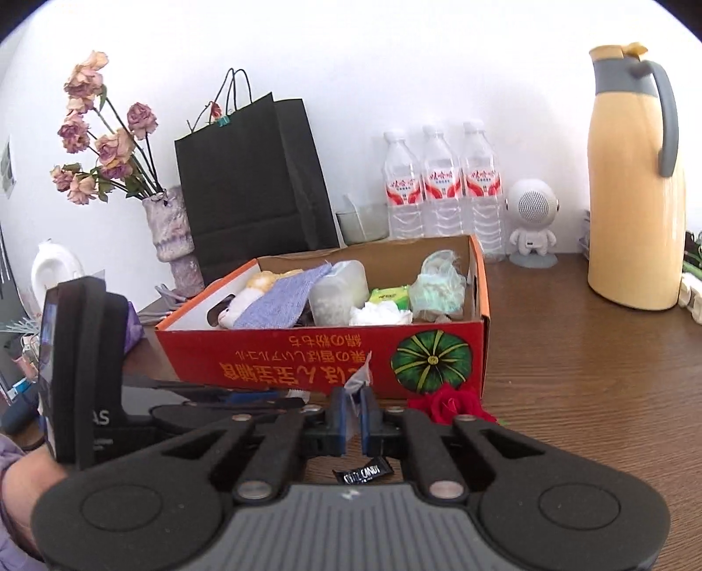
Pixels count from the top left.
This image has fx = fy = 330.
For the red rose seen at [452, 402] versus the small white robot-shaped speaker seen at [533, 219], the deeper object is the small white robot-shaped speaker.
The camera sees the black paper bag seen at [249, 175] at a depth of 476 mm.
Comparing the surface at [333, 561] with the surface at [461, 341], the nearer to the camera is the surface at [333, 561].
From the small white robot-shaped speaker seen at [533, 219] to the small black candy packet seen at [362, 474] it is 420 mm.
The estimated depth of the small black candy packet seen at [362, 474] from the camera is 190 mm.
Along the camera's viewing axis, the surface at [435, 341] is 215 mm out.
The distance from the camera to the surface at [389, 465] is 197 mm.
